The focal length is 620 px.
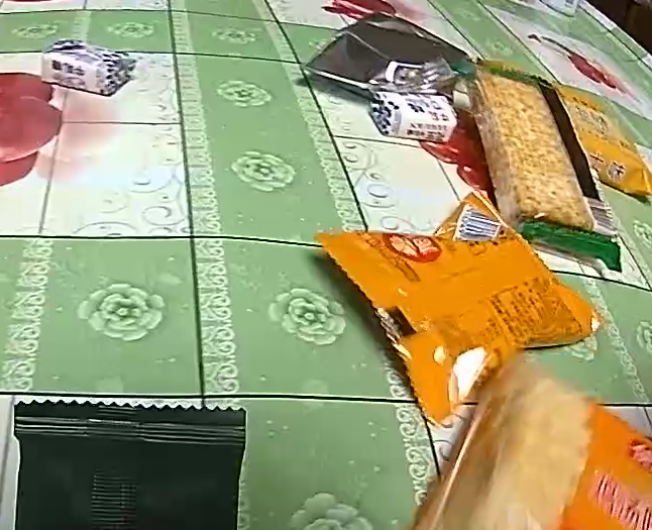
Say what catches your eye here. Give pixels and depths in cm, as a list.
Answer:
- grey pouch (375, 51): 28.6 cm
- small black-and-white sweet (88, 69): 23.6 cm
- orange bag (466, 304): 18.0 cm
- long cracker sleeve (532, 163): 24.4 cm
- counter (123, 188): 20.1 cm

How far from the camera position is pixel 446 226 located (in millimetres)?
217

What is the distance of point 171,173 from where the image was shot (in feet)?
0.698

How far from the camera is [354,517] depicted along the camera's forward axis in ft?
0.452

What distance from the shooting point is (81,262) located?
17.2 cm

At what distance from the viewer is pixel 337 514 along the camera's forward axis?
137mm

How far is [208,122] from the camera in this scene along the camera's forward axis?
0.242 m

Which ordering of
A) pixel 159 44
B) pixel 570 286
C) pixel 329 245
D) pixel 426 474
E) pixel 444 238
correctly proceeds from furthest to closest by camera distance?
pixel 159 44
pixel 570 286
pixel 444 238
pixel 329 245
pixel 426 474

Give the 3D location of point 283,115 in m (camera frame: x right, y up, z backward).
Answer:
(-0.015, 0.063, -0.261)

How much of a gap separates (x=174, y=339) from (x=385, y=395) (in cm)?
5.9

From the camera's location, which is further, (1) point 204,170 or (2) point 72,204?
(1) point 204,170

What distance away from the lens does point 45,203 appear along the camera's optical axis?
0.187 meters

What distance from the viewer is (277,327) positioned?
0.569ft

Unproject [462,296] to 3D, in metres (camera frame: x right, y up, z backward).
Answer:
(0.041, -0.008, -0.181)

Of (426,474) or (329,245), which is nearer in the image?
(426,474)

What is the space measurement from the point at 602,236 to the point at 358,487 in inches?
5.96

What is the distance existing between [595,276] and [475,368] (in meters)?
0.107

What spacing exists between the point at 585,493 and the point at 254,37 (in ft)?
0.887
